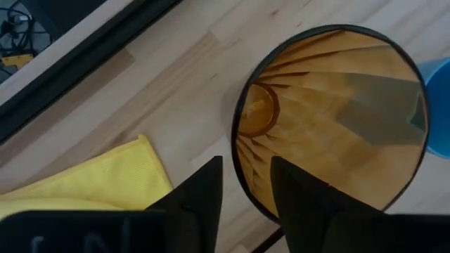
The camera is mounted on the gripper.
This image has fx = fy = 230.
If I tell the robot to shift its gripper rightward in the camera frame, will that help it reach the blue cup seen at (434, 69)?
yes

For 'the gripper does not have the blue cup seen at (434, 69) on its ___ side' to be inaccurate in the camera view, which word goes in the blank, left or right?
right

